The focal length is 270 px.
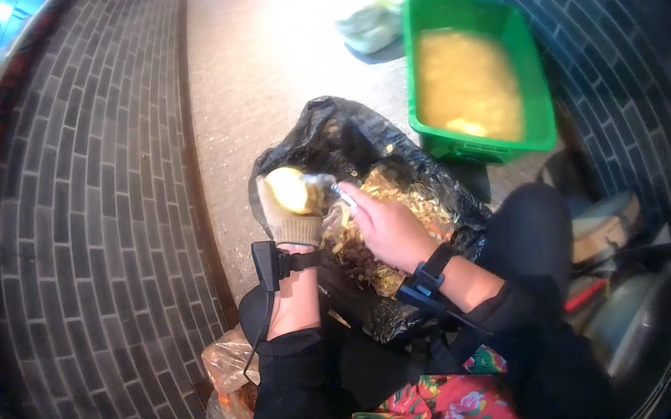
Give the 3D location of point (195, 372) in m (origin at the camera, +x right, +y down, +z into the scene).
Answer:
(-0.418, 0.507, 0.622)

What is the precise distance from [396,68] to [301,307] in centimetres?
90.5

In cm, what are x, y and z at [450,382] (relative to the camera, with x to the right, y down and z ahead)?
(16.1, 24.3, 29.0)

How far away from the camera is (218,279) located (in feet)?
3.118

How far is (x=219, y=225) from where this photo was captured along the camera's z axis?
1.025 meters

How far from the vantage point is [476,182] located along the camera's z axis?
0.788 metres

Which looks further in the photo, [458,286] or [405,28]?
[405,28]

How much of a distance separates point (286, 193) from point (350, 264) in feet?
1.263

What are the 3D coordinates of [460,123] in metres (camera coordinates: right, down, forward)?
(0.365, -0.245, 0.691)

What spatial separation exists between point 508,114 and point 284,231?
0.694m

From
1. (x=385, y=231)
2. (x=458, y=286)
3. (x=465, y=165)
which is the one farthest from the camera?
(x=465, y=165)

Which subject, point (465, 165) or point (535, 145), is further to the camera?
point (465, 165)

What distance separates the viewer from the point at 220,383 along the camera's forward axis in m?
0.487

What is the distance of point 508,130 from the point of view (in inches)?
24.81

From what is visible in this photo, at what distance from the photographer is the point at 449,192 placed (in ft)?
1.870

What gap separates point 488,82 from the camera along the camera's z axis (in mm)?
641

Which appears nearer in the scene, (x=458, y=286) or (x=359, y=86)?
(x=458, y=286)

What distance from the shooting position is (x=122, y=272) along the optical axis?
55.5 centimetres

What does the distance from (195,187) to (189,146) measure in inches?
8.89

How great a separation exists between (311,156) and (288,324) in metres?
0.418

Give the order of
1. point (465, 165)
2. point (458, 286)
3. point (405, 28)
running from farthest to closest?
point (465, 165)
point (405, 28)
point (458, 286)

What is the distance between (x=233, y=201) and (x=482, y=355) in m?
0.971

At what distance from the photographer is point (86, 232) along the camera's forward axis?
0.481 metres
